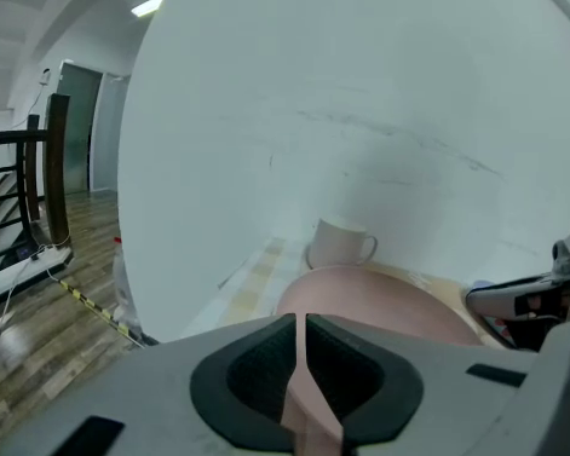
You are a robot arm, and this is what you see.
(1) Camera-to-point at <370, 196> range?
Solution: 352mm.
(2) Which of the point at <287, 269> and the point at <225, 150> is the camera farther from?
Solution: The point at <225, 150>.
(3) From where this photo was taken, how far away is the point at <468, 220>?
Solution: 308mm.
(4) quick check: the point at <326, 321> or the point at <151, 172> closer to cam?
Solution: The point at <326, 321>.
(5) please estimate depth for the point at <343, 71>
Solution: 297mm.
